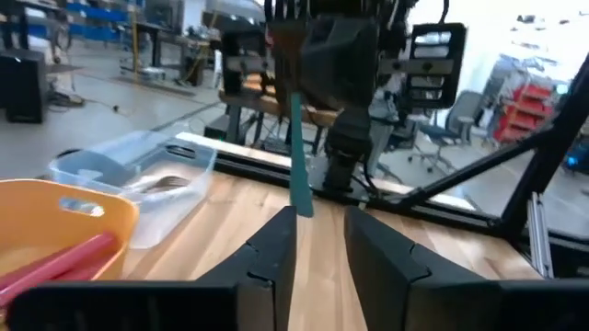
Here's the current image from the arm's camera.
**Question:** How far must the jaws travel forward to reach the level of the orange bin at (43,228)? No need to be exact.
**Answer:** I'd say 17 centimeters.

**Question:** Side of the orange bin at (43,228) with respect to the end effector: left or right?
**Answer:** For the orange bin at (43,228), it's left.

